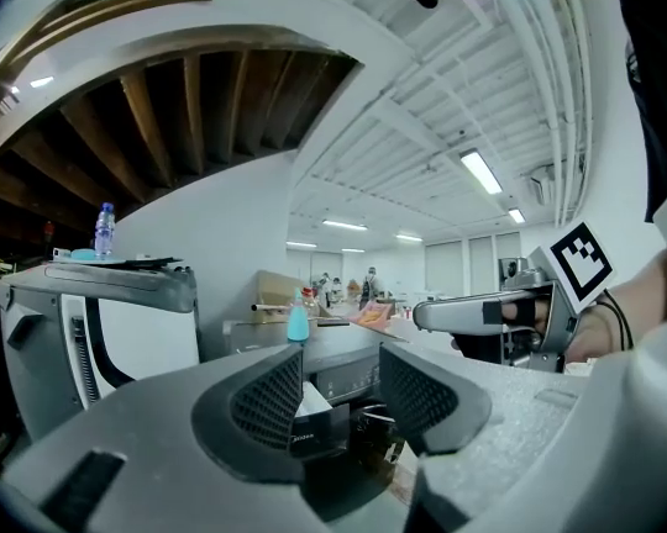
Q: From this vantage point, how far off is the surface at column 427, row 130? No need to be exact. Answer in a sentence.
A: Its depth is about 1.5 meters.
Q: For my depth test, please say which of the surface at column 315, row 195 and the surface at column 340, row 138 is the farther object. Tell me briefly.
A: The surface at column 315, row 195, I'd say.
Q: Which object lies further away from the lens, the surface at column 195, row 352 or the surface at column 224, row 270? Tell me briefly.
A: Probably the surface at column 224, row 270.
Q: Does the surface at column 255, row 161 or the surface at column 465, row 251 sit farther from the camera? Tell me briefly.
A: Looks like the surface at column 465, row 251.
